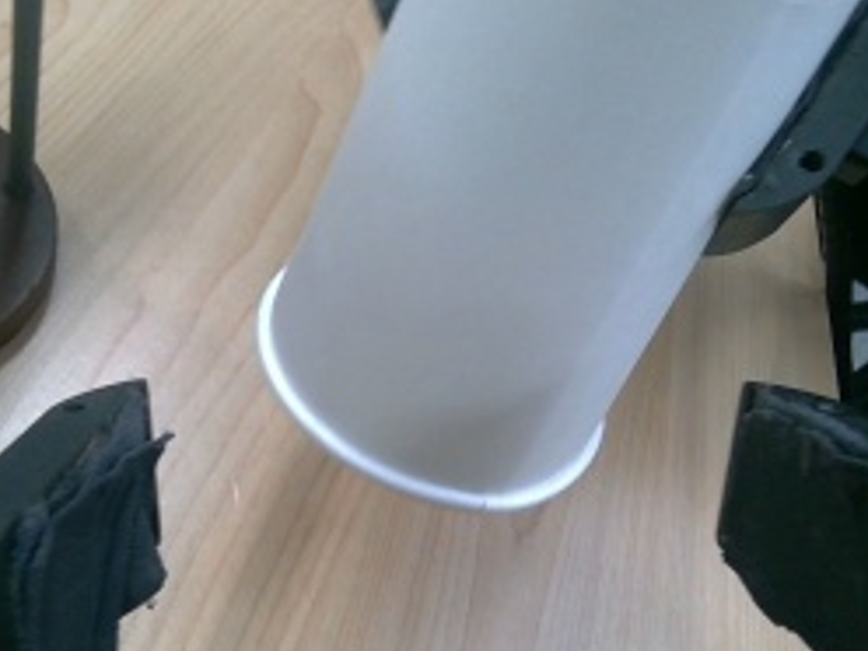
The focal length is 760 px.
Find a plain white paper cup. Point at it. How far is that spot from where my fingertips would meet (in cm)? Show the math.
Where the fingertips would meet: at (432, 430), depth: about 11.2 cm
Plain white paper cup: at (568, 117), depth: about 10.0 cm
Ahead = object depth - fingertip depth = 10.0 - 11.2 = -1.2 cm
Right of the fingertips: about 1.7 cm
Down from the fingertips: about -4.2 cm
Straight-line distance = sqrt(ahead^2 + right^2 + down^2) = sqrt((-1.2)^2 + 1.7^2 + (-4.2)^2) = 4.7 cm
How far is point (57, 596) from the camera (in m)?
0.072
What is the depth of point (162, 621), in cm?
17.6
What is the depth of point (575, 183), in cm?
10.5
